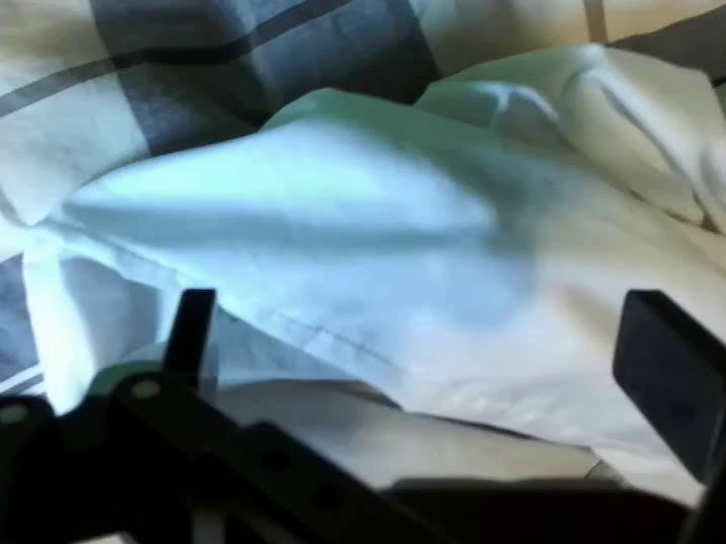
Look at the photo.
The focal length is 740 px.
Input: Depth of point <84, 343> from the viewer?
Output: 356 mm.
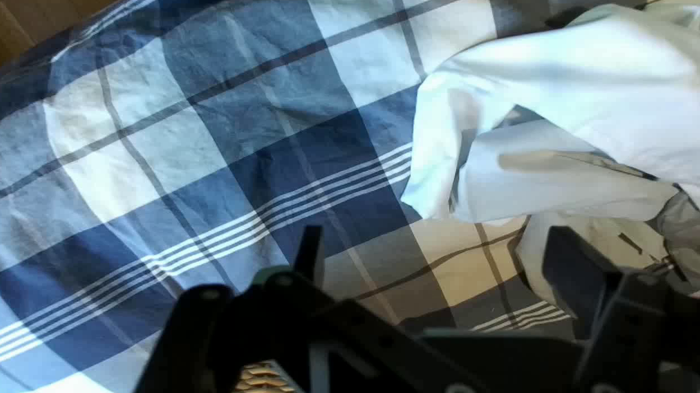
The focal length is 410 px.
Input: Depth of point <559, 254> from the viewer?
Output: 148 mm.
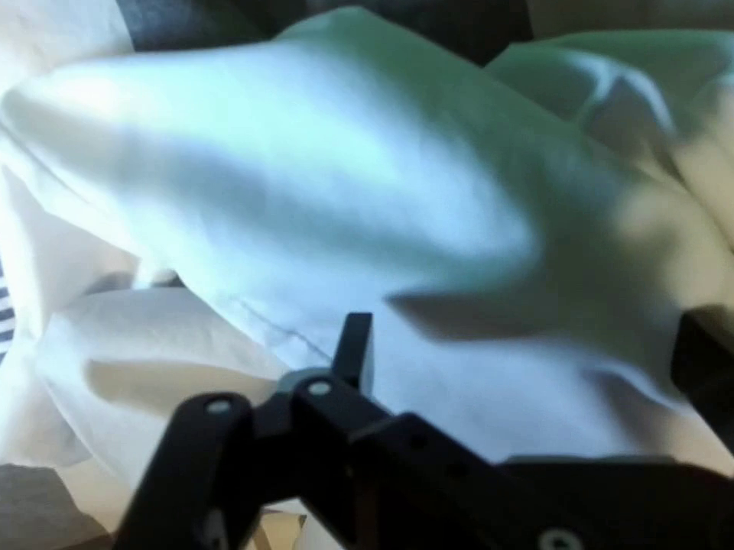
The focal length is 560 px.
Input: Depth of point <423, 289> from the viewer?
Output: 161 mm.
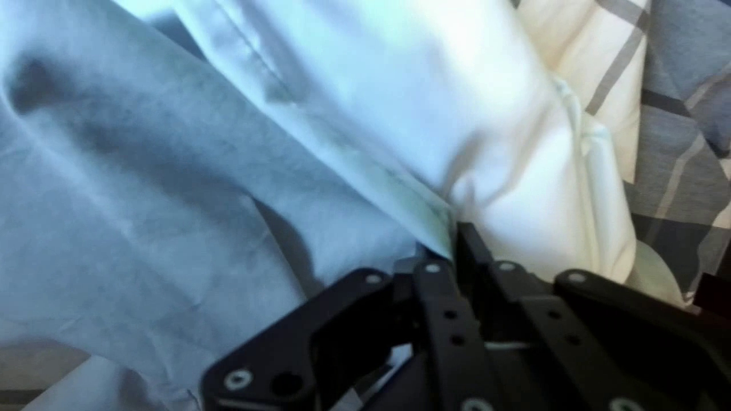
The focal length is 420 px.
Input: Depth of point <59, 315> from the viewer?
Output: 152 mm.
